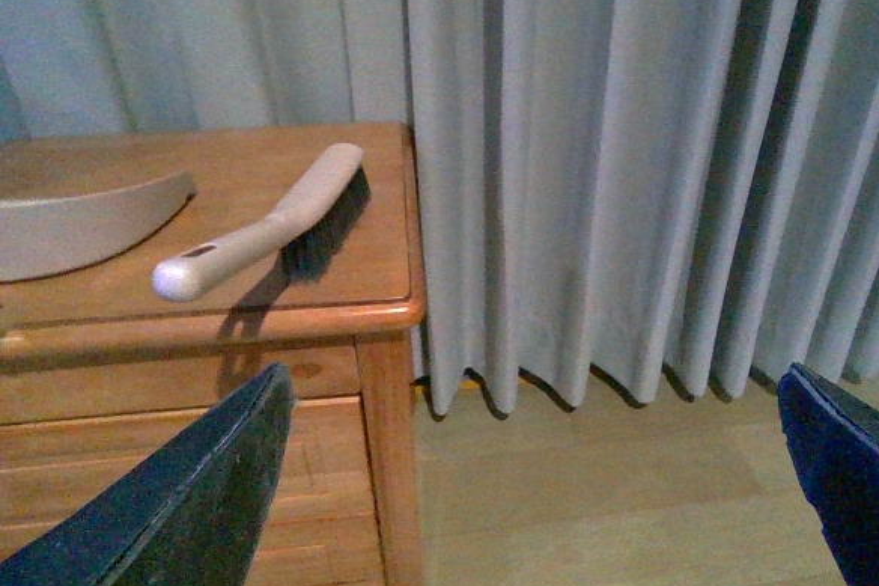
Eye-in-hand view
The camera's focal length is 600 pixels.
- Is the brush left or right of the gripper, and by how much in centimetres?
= 13 to the left
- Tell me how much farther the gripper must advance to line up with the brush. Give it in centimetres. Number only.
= 31
